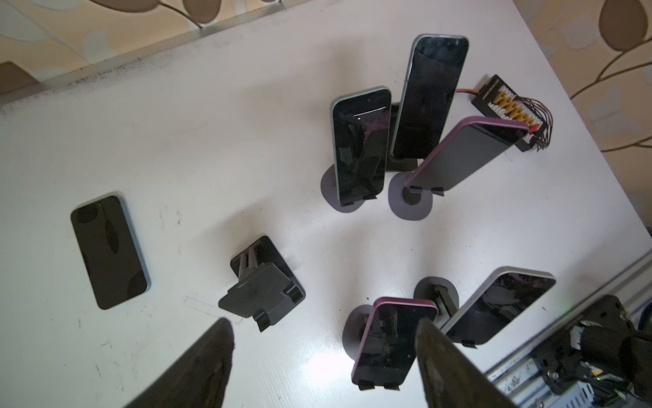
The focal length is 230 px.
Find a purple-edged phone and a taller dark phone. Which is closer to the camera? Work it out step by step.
Purple-edged phone: at (481, 136), depth ≈ 23.5 cm
Taller dark phone: at (109, 254), depth ≈ 33.6 cm
Depths: 23.5 < 33.6
Closer: purple-edged phone
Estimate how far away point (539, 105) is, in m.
0.436
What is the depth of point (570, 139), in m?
0.463
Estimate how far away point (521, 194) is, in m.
0.433
